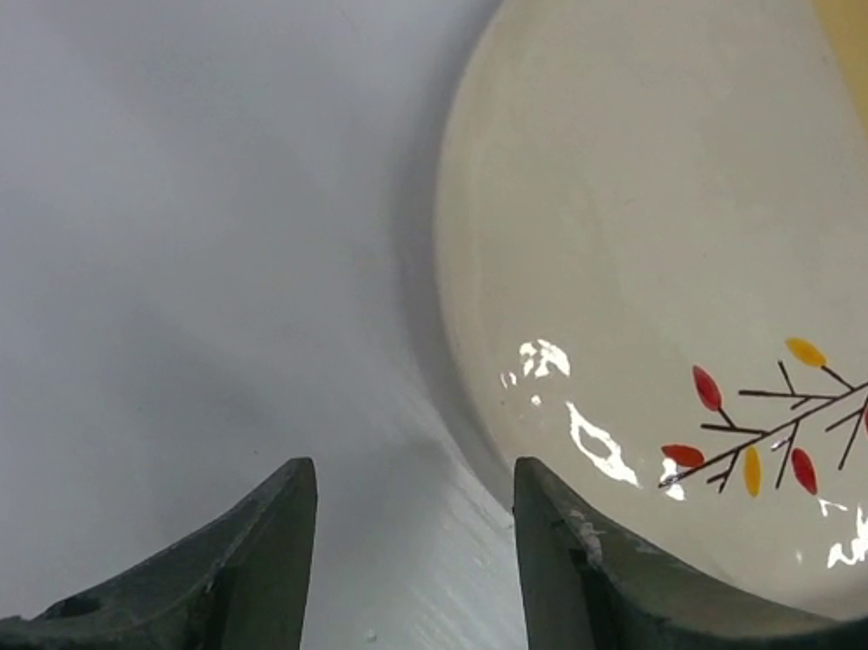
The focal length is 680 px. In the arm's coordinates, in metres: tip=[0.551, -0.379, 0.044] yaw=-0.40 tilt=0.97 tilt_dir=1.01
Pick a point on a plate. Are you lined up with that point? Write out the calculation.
Plate: at (687, 314)
Spot straight below the gripper: (395, 466)
Gap right in the image ~ 0.077 m
Gap up in the image ~ 0.038 m
Image right, in the arm's axes = (cos(yaw), sin(yaw)) = (cos(-0.40), sin(-0.40)) = (0.921, -0.389)
Image up, in the arm's axes = (-sin(yaw), cos(yaw)) = (0.389, 0.921)
Move = gap right * image right + gap up * image up = 0.077 * (0.921, -0.389) + 0.038 * (0.389, 0.921) = (0.086, 0.005) m
Goal = tip + move = (0.551, -0.379) + (0.086, 0.005) = (0.637, -0.374) m
Distance to move = sqrt(0.086**2 + 0.005**2) = 0.086 m
Lined up (within 0.02 m)? 0.086 >= 0.02, so no
